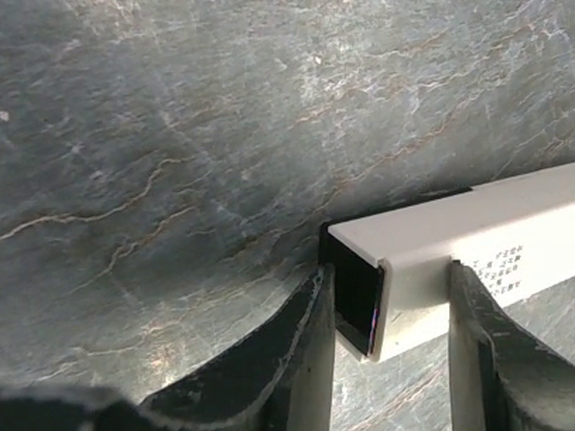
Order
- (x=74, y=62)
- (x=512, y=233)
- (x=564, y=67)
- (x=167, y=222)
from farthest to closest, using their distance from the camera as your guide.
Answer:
(x=564, y=67)
(x=512, y=233)
(x=167, y=222)
(x=74, y=62)

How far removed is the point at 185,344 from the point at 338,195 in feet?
0.158

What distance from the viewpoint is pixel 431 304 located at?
0.143 m

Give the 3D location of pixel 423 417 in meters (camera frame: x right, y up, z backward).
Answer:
(0.049, -0.073, -0.217)

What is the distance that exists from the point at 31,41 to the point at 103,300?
0.166 feet

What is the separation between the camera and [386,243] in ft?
0.451

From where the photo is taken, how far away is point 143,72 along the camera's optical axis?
0.110m

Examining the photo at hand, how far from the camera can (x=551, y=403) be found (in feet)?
0.219

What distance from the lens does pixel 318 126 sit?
135 mm

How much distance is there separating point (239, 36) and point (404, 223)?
0.060 m

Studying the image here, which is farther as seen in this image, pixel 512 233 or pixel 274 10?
pixel 512 233

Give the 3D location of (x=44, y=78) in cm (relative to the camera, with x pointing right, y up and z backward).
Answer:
(-3.7, 2.2, -10.3)

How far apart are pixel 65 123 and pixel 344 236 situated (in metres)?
0.063

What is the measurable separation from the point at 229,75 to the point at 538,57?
97 millimetres

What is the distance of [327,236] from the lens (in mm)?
146

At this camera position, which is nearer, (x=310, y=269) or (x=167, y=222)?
(x=167, y=222)

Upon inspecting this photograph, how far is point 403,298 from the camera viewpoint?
0.137 meters

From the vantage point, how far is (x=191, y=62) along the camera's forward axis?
0.114 metres

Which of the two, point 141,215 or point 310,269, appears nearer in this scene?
point 141,215

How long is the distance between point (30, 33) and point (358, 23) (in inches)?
2.45

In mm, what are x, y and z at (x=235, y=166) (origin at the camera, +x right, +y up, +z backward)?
(-10, 10, -129)

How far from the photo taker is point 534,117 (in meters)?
0.176

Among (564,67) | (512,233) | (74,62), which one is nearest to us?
(74,62)
